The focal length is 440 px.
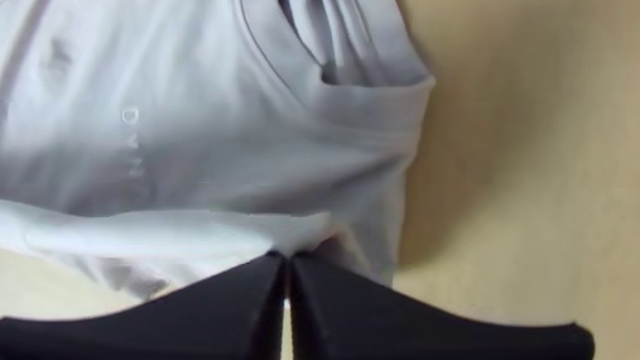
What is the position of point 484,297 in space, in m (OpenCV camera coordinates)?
(0.089, 0.064, 0.218)

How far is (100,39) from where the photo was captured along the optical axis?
0.736 feet

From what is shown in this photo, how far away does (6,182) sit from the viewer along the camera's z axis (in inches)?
10.30

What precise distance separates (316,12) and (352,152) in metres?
0.07

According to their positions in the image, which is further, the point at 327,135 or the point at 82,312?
the point at 82,312

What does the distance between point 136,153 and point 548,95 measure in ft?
0.73

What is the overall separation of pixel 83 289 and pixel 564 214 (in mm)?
302

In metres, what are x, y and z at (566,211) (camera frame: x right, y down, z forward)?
(0.128, 0.018, 0.200)

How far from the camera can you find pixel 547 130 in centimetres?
19.4

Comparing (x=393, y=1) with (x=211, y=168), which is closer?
(x=393, y=1)

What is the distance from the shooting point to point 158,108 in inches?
8.87

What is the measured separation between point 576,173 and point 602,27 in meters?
0.08

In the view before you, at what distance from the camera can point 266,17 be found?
0.662 ft

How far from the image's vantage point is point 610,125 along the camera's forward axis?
186 mm

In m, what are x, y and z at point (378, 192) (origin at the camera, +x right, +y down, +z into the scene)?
(0.027, 0.006, 0.201)

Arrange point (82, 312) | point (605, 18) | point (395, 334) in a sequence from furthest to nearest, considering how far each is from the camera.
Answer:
point (82, 312) > point (605, 18) > point (395, 334)

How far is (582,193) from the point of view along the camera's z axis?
0.20 meters

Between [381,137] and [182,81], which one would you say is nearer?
[381,137]

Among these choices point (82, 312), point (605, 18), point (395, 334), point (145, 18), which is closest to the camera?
point (395, 334)

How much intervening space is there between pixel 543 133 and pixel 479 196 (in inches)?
1.80

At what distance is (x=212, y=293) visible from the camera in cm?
7.0

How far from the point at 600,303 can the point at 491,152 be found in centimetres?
11.7

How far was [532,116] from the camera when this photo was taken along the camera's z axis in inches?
7.62
